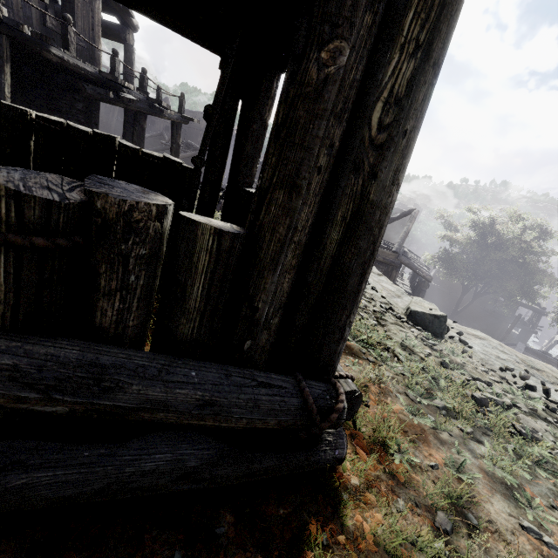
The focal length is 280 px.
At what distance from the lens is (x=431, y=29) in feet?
3.58

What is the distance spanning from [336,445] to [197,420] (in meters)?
0.83

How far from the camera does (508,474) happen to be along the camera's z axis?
77.1 inches

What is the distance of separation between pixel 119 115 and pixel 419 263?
159ft

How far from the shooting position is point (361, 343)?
322 centimetres

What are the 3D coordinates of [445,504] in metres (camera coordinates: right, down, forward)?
(0.98, 1.32, 1.64)

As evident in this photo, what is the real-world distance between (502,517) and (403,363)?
1371mm

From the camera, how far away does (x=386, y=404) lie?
91.1 inches

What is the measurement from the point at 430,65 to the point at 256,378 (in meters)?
1.46

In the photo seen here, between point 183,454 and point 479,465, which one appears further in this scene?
point 479,465

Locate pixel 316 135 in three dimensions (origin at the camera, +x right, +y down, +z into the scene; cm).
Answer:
(14, -54, 105)

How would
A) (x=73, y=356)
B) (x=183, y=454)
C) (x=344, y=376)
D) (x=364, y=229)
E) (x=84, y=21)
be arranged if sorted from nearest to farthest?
(x=73, y=356), (x=183, y=454), (x=364, y=229), (x=344, y=376), (x=84, y=21)

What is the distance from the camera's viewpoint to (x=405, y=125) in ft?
3.88

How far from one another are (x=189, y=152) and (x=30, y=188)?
100 feet

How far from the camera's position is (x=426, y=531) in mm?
1360

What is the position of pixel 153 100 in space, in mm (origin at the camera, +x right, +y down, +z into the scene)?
(-4330, -6171, 9656)

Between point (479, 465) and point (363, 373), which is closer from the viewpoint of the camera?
point (479, 465)

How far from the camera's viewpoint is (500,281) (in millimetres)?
25984

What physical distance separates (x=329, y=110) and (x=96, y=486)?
1571 mm

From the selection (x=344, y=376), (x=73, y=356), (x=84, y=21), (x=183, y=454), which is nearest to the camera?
(x=73, y=356)

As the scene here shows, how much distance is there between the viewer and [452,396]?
264 centimetres

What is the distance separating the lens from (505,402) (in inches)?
118

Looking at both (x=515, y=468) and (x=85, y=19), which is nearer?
(x=515, y=468)
